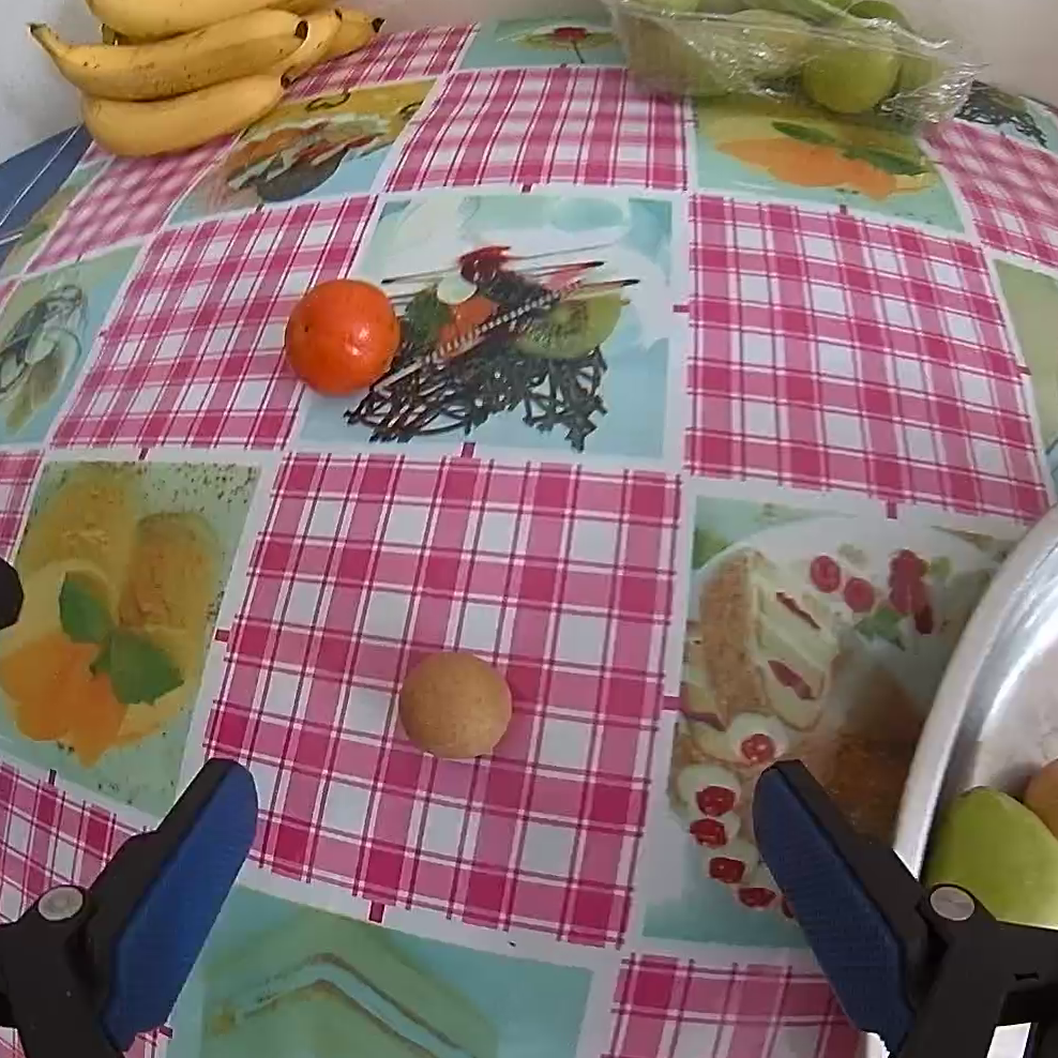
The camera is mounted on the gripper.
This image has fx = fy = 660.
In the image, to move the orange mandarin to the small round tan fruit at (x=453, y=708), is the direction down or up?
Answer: down
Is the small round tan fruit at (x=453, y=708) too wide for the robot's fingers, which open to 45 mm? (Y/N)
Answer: N
